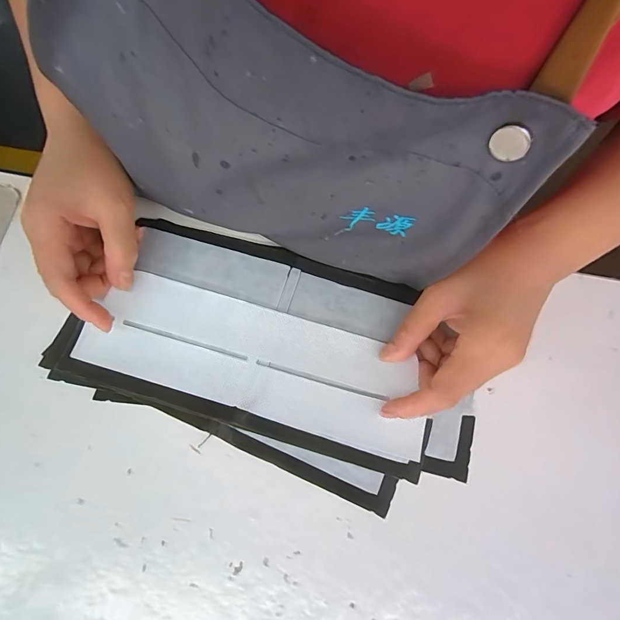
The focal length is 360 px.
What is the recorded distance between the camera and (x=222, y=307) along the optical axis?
0.246 meters

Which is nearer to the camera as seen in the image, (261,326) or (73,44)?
(73,44)

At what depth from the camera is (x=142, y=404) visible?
0.230 metres

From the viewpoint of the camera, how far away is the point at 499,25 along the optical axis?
0.132m

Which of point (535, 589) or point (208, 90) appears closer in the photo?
point (208, 90)

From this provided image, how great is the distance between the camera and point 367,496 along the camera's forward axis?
0.725ft

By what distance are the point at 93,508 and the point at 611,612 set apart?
31.4cm

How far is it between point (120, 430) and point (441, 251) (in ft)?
0.728

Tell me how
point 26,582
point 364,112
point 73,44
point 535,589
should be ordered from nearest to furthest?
point 364,112 → point 73,44 → point 26,582 → point 535,589

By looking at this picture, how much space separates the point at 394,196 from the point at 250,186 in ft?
0.232

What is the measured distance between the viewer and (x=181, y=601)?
194mm

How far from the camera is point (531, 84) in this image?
0.141 meters

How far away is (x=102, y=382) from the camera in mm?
229

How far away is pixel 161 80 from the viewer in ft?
0.489

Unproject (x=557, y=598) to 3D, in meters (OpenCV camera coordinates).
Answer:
(0.147, 0.172, 0.212)

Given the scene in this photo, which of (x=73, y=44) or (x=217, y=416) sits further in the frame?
(x=217, y=416)

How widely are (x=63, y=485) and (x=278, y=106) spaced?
0.795 feet

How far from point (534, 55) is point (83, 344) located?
0.275 metres

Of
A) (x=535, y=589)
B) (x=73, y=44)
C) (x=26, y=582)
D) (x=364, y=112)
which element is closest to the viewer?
(x=364, y=112)

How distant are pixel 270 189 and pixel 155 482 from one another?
0.186 m

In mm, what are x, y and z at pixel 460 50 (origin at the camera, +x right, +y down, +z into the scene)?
(54, -93, 139)

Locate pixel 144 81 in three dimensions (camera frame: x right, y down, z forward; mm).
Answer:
(-70, -95, 153)

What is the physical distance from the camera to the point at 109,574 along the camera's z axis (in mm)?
196
